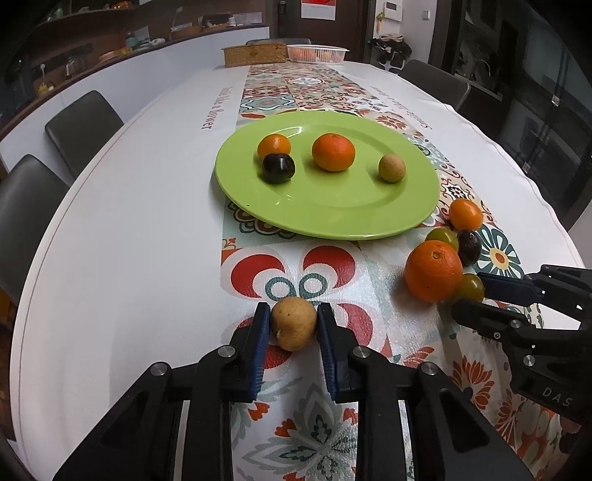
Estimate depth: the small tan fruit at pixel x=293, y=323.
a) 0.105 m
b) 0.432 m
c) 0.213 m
a)
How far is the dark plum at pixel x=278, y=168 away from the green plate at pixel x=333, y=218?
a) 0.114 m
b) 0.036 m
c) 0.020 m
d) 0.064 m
d)
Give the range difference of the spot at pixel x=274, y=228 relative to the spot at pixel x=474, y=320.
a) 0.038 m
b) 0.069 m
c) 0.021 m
b)
